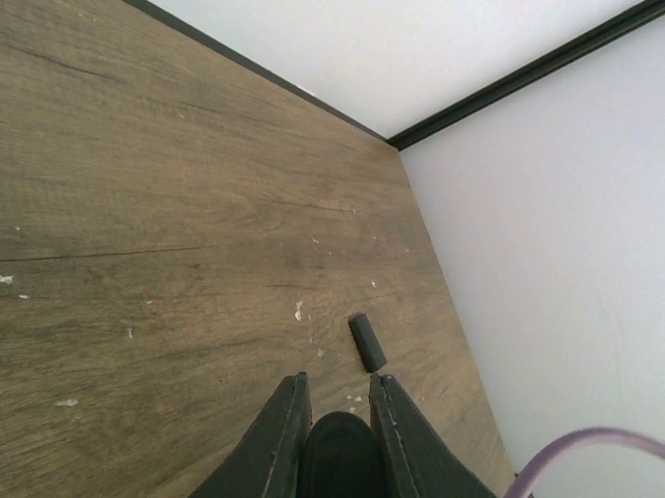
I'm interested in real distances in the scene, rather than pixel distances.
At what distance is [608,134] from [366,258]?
0.527 meters

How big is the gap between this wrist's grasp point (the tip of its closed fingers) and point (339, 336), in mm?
338

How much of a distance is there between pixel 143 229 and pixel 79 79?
112 millimetres

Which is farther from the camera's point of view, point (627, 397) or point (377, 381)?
point (627, 397)

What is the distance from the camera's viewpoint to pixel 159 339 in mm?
256

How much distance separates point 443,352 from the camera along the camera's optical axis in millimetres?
661

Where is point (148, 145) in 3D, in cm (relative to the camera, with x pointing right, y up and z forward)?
(-14.2, 8.1, 30.5)

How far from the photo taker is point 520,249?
78.9cm

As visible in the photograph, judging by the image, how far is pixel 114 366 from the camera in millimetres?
227

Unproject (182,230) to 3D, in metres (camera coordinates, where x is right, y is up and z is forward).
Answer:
(-0.115, 0.016, 0.303)

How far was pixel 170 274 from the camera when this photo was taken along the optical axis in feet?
0.923

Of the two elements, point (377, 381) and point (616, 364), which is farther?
point (616, 364)

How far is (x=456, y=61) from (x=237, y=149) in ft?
1.532

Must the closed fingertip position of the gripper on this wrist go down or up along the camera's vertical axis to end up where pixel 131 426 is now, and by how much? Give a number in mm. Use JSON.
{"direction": "down", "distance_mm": 62}

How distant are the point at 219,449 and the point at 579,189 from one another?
2.457 feet

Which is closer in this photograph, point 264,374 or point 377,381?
point 377,381

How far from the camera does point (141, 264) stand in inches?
10.43

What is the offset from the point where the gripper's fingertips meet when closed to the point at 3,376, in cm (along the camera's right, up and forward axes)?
(-15.4, -2.2, 9.0)

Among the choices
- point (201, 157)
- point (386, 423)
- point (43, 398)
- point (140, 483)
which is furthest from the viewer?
point (201, 157)

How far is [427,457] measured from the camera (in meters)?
0.060

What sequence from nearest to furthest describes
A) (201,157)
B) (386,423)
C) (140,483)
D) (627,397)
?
(386,423) < (140,483) < (201,157) < (627,397)

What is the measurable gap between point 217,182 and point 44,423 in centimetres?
22.1

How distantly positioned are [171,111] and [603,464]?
0.884 metres

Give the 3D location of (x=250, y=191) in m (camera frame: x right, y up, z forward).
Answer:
(-0.082, 0.059, 0.391)

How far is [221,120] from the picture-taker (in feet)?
1.289

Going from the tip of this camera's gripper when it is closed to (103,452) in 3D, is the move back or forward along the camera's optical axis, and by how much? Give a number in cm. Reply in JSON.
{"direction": "forward", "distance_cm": 11.2}

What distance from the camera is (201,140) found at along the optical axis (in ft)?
1.170
